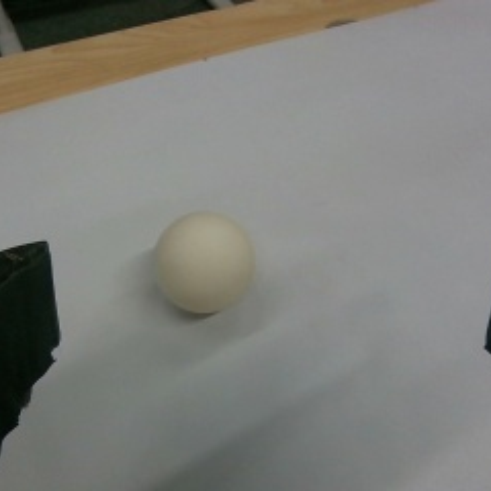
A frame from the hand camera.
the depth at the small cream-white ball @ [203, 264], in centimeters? Roughly 16.2 centimeters from the viewpoint.
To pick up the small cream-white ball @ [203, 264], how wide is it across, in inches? 1.5 inches wide.
